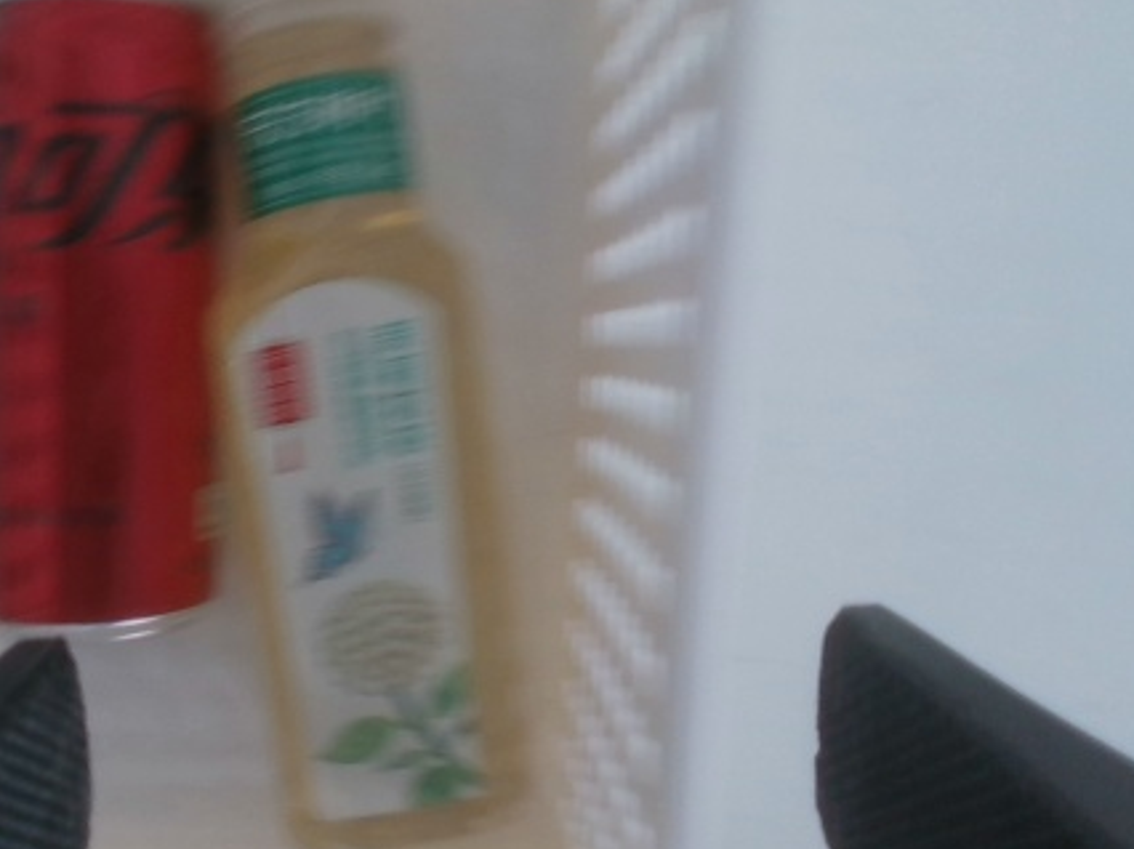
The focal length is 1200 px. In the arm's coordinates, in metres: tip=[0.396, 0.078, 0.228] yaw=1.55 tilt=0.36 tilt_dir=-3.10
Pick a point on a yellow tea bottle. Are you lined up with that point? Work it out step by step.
Yellow tea bottle: pixel (360, 485)
Spot straight below the gripper: (463, 554)
Gap right in the picture ≈ -0.020 m
Gap up in the picture ≈ 0.016 m
Picture right, in the arm's axes = (cos(yaw), sin(yaw)) = (cos(1.55), sin(1.55)) = (0.021, 1.000)
Picture up, in the arm's axes = (-sin(yaw), cos(yaw)) = (-1.000, 0.021)
Move = gap right × picture right + gap up × picture up = -0.020 × (0.021, 1.000) + 0.016 × (-1.000, 0.021) = (-0.016, -0.020) m
New position = tip + move = (0.396, 0.078) + (-0.016, -0.020) = (0.380, 0.058) m
Distance to move = √((-0.016)² + (-0.020)²) = 0.026 m
Lined up (within 0.02 m)? 0.026 ≥ 0.02, so no
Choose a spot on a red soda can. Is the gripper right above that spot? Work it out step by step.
Red soda can: pixel (91, 328)
Spot straight below the gripper: (463, 554)
Gap right in the picture ≈ -0.074 m
Gap up in the picture ≈ 0.048 m
Picture right, in the arm's axes = (cos(yaw), sin(yaw)) = (cos(1.55), sin(1.55)) = (0.021, 1.000)
Picture up, in the arm's axes = (-sin(yaw), cos(yaw)) = (-1.000, 0.021)
Move = gap right × picture right + gap up × picture up = -0.074 × (0.021, 1.000) + 0.048 × (-1.000, 0.021) = (-0.050, -0.073) m
New position = tip + move = (0.396, 0.078) + (-0.050, -0.073) = (0.346, 0.005) m
Distance to move = √((-0.050)² + (-0.073)²) = 0.088 m
Lined up (within 0.02 m)? 0.088 ≥ 0.02, so no
